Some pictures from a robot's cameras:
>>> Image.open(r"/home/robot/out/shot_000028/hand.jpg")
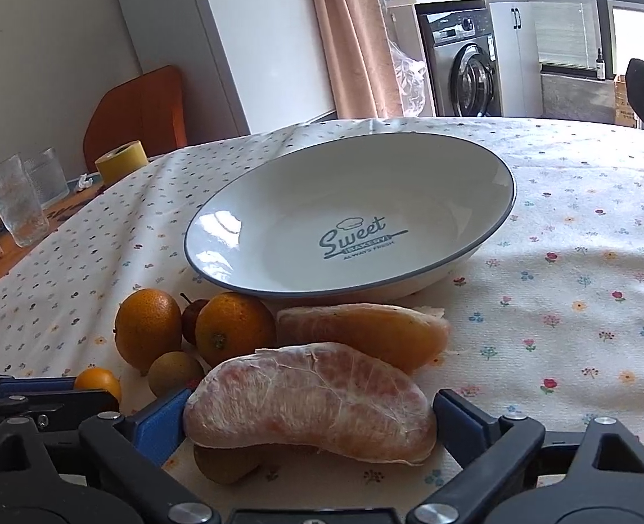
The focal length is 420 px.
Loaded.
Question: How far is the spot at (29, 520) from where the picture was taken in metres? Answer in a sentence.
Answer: I'd estimate 0.043m.

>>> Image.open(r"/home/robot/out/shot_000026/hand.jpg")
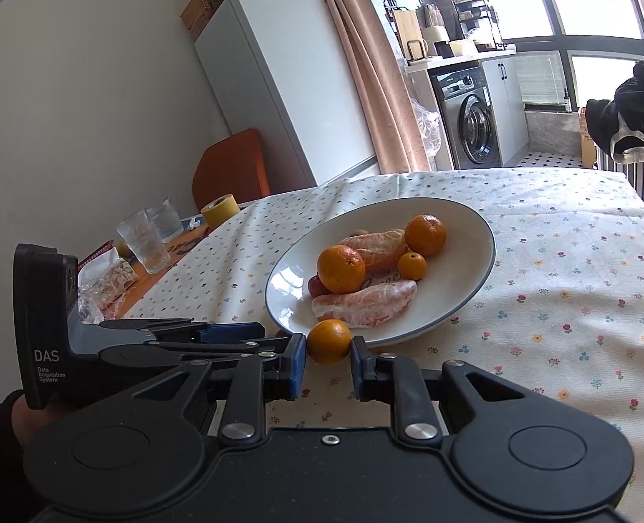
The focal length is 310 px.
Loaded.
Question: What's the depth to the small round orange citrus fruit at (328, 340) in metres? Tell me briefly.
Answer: Approximately 0.126m.

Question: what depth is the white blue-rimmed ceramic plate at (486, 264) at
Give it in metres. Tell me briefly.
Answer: Somewhere near 0.202m.

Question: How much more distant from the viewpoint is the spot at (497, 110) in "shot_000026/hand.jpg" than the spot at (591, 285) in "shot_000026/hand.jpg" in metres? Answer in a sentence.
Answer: My estimate is 1.528m.

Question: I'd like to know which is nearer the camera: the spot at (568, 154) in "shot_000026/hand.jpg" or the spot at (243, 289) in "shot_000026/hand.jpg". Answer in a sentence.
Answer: The spot at (243, 289) in "shot_000026/hand.jpg" is in front.

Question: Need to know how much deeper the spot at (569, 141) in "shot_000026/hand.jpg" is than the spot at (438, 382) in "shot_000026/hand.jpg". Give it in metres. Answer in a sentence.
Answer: The spot at (569, 141) in "shot_000026/hand.jpg" is 1.718m farther back.

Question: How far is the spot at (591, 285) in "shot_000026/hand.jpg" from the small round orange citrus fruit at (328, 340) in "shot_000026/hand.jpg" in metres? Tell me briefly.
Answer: About 0.215m apart.

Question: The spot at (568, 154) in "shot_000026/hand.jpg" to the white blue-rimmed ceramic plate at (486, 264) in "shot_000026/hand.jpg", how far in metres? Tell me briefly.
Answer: Roughly 2.693m in a straight line.

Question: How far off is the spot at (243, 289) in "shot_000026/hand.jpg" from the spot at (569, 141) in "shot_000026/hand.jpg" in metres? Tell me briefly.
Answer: Estimated: 2.754m.

